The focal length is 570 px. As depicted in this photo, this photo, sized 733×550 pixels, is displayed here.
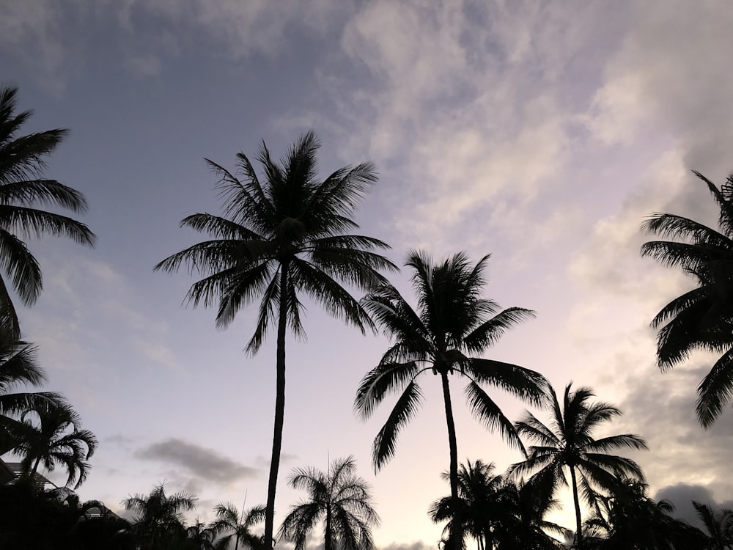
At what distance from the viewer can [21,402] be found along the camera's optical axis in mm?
18375

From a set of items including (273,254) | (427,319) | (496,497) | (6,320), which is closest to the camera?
(6,320)

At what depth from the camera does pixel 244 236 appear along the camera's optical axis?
1809 cm

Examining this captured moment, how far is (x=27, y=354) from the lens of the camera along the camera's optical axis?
62.1 feet

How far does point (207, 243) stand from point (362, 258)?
15.7 feet

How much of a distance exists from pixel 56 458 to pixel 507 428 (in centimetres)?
2408

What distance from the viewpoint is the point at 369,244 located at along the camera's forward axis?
1830 cm

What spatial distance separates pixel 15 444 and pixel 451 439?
14.8 meters

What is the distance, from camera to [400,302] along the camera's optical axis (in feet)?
73.2

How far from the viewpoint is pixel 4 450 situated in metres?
20.3

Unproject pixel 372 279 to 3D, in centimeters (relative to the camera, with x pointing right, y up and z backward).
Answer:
(20, -13, -1791)

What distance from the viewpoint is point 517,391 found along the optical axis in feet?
65.6

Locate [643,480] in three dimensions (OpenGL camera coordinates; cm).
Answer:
(1513, -1124, -3094)

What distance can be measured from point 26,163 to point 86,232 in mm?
2487

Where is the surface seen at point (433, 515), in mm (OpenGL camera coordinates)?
(3422, -12284, -28859)

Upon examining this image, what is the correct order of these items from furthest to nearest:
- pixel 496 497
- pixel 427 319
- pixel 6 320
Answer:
1. pixel 496 497
2. pixel 427 319
3. pixel 6 320

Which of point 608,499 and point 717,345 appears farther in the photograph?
point 608,499

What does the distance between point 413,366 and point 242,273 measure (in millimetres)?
7302

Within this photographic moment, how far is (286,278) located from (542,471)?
20552 millimetres

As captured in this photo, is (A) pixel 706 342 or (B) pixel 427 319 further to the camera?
(B) pixel 427 319

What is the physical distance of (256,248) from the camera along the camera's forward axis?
15539 mm

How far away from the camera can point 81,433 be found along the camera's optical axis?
29.8 meters

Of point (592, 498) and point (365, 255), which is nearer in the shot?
point (365, 255)
